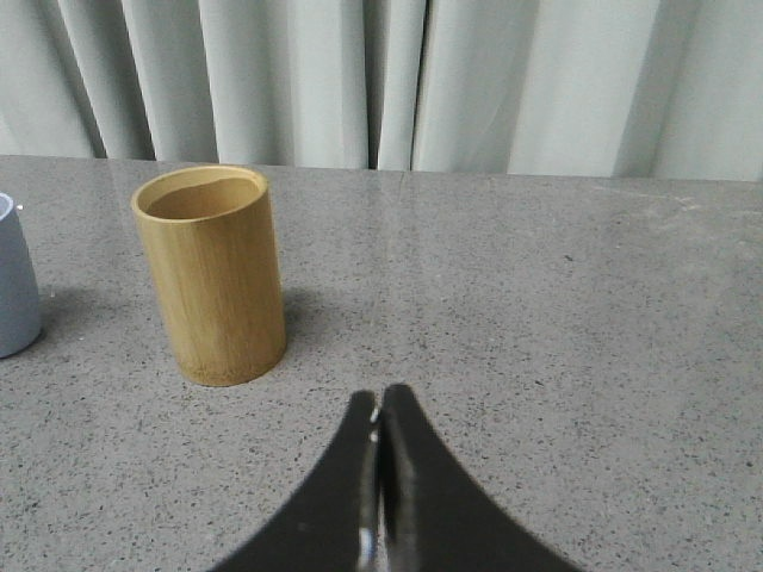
To grasp the bamboo holder seen at 234,265, the gripper must open about 8cm.
Of the bamboo holder seen at 234,265 and the blue cup seen at 19,297, the more distant from the viewpoint is the blue cup.
The longest side of the bamboo holder seen at 234,265 is approximately 15cm.
